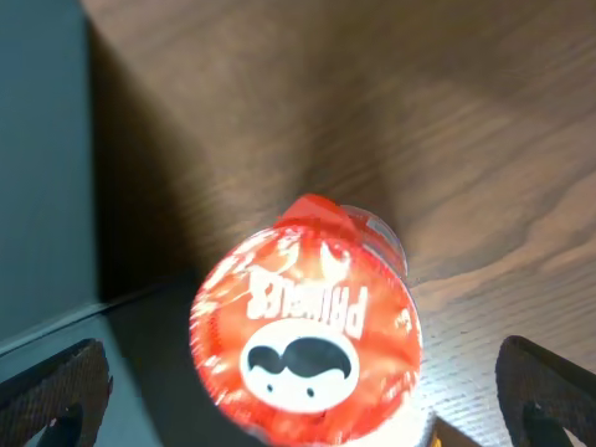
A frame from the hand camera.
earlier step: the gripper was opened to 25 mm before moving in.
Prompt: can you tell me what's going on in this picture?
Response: a wrist or hand-held camera looks down at a shiny red can with a cartoon mustache face on a brown wood-grain surface, with dark teal panels on the left and dark gripper tips at the lower edges.

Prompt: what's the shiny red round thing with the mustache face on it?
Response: a pringles can

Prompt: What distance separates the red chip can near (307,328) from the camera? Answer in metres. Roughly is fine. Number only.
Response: 0.13

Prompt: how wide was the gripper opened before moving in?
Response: 25 mm

